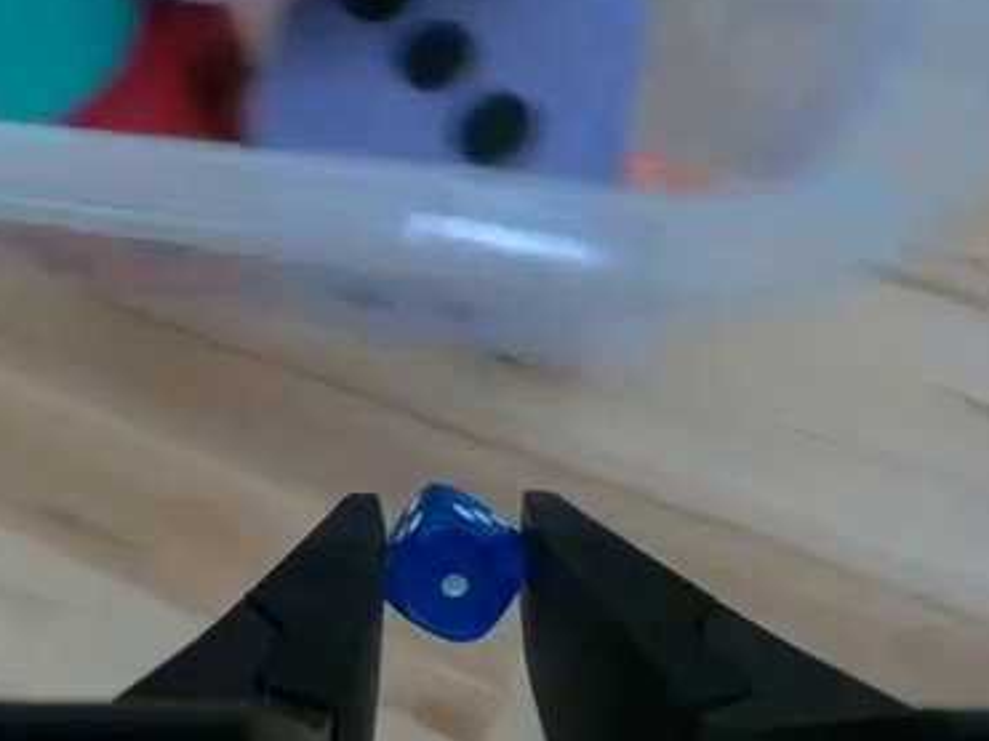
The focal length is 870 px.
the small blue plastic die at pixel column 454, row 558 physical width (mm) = 16
